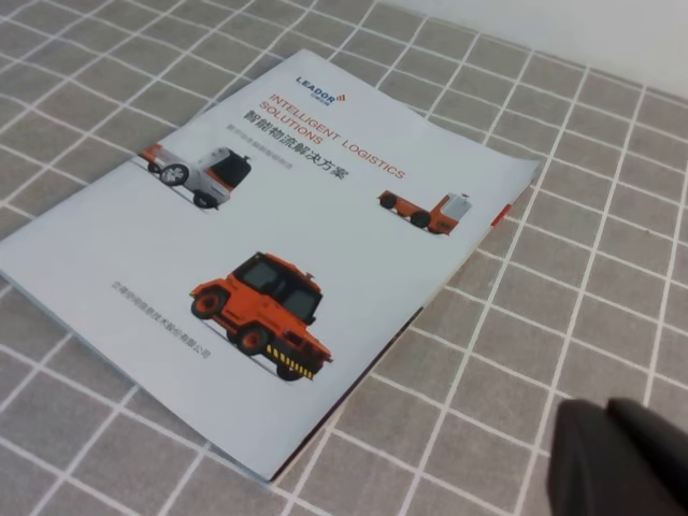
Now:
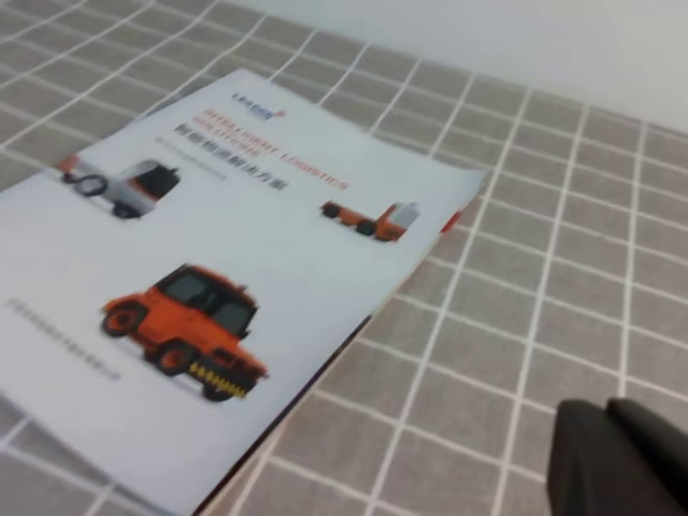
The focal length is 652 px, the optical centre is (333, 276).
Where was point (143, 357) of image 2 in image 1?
[227, 337]
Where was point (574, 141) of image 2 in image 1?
[629, 126]
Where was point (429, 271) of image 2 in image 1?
[478, 263]
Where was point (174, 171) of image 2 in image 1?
[246, 159]
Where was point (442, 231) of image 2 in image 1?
[492, 224]
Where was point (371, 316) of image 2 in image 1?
[422, 307]
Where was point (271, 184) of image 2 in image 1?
[333, 172]
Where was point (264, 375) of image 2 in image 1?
[329, 359]
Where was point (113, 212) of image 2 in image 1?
[193, 202]
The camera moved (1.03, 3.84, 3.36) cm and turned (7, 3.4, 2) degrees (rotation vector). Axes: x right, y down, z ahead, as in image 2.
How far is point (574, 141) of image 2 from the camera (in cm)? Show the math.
Match in image 1: (629, 126)
Lens distortion: small
With the camera's turn undone = (629, 126) rotated by (-7, -3.4, -2) degrees = (574, 202)
Disparity in y = 202 - 141 = 61 px
Pixels from centre = 202 - 276 = -74 px
Depth = (focal length * move down - pixels from centre * move ahead) / disparity = (652 * 3.84 - (-74) * 3.36) / 61 = (2503.68 - (-248.64)) / 61 = 2752.32 / 61 = 45.1 cm
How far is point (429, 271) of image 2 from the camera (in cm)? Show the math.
Match in image 1: (478, 263)
Lens distortion: small
With the camera's turn undone = (478, 263) rotated by (-7, -3.4, -2) degrees = (439, 338)
Disparity in y = 338 - 271 = 67 px
Pixels from centre = 338 - 276 = 62 px
Depth = (focal length * move down - pixels from centre * move ahead) / disparity = (652 * 3.84 - 62 * 3.36) / 67 = (2503.68 - 208.32) / 67 = 2295.36 / 67 = 34.3 cm
